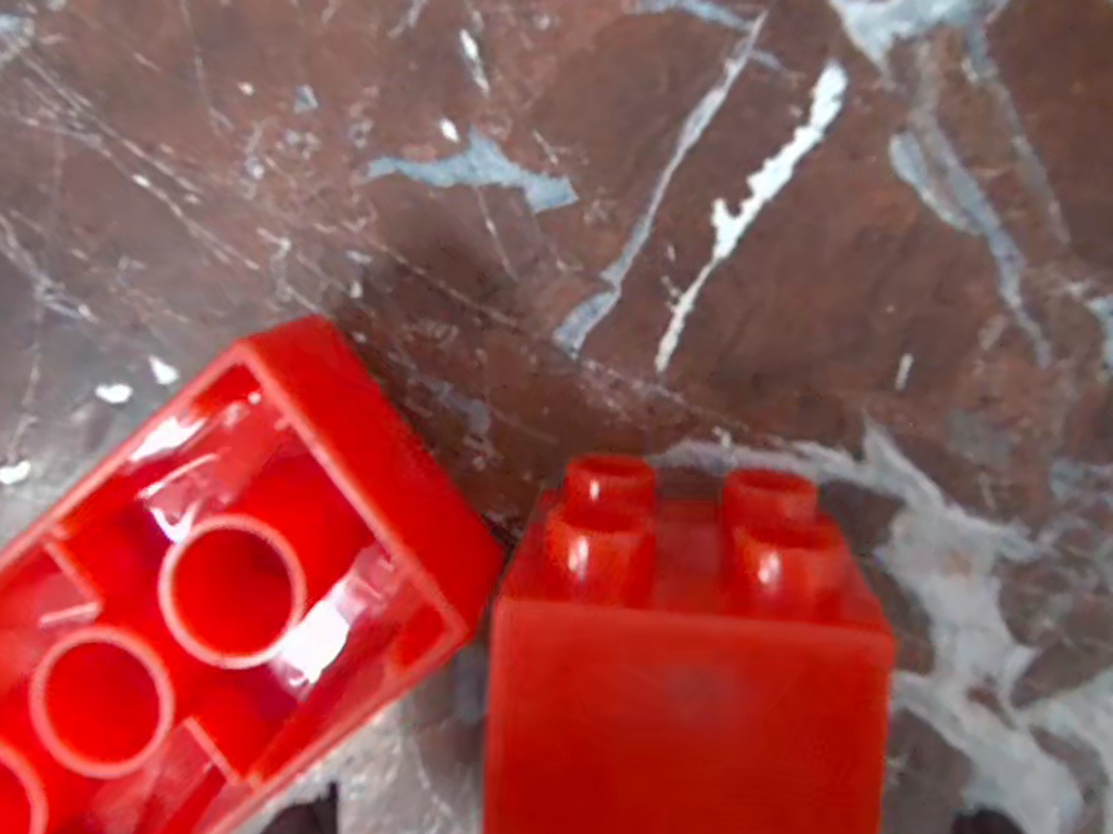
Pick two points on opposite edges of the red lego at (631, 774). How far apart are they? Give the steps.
Actual size: about 3.1 cm
Opposite edges: (487, 760), (879, 799)
Size in the image = sqrt((879 - 487)^2 + (799 - 760)^2) = 394 px
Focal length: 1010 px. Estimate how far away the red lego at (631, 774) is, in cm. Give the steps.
Distance = focal length * actual size / size in the image = 1010 * 3.1 / 394 = 7.9 cm
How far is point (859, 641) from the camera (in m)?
0.078
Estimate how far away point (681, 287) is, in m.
0.108
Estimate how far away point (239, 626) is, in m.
0.092
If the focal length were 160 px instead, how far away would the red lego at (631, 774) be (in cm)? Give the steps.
Distance = focal length * actual size / size in the image = 160 * 3.1 / 394 = 1.3 cm
